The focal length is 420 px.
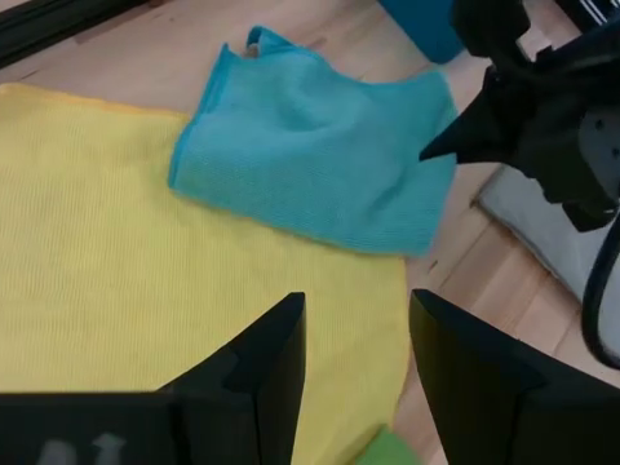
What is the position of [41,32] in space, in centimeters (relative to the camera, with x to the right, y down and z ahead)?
(-18.0, -13.4, 28.3)

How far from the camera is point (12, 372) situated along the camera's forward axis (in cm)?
23.6

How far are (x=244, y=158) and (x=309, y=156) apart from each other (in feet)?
0.149

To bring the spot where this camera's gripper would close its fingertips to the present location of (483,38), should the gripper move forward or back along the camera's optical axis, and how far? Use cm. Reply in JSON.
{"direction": "forward", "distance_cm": 11.9}

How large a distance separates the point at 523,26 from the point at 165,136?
0.238 meters

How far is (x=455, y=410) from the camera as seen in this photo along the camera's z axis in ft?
0.255

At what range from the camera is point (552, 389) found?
0.057 metres

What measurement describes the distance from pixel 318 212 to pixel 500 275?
7.42 inches

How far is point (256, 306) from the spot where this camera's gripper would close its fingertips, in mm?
192

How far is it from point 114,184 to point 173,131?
5.7 centimetres

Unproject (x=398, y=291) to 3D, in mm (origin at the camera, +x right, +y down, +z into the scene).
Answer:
(71, 47, 333)

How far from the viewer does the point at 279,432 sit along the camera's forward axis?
0.236 ft

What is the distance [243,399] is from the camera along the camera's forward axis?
5.5 cm

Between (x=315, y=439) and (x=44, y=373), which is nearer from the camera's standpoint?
(x=44, y=373)

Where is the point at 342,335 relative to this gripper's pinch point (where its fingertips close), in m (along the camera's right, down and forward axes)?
(0.012, 0.055, 0.198)

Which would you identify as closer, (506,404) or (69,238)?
(506,404)

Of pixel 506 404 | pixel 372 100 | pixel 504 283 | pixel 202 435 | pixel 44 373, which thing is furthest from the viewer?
pixel 504 283

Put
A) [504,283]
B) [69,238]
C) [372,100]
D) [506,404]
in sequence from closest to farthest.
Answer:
[506,404] < [69,238] < [372,100] < [504,283]

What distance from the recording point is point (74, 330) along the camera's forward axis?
251 mm

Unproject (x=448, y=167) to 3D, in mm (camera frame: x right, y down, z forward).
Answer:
(111, -52, 332)

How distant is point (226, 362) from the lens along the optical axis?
68 mm

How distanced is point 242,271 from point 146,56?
0.579ft

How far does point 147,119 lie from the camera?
0.300m

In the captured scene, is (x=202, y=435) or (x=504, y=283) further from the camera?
(x=504, y=283)

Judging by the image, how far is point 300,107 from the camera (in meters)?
0.314

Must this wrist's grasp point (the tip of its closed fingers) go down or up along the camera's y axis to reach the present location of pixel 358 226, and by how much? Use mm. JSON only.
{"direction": "up", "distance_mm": 25}

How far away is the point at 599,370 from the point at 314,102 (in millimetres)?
359
